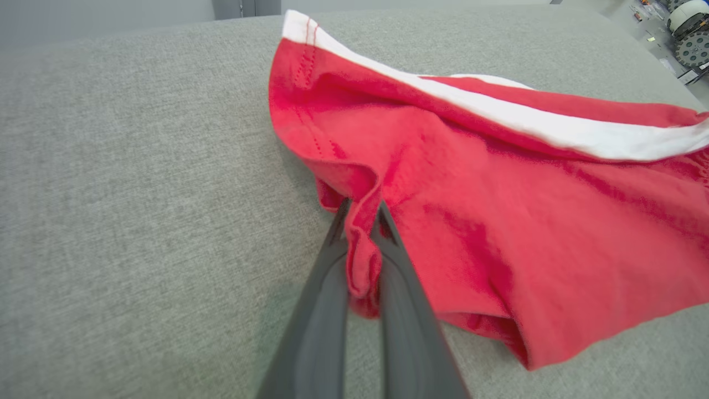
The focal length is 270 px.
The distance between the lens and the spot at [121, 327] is 9.6 cm.
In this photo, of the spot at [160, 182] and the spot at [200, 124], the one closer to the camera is the spot at [160, 182].
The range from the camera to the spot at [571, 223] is 14.7 cm.
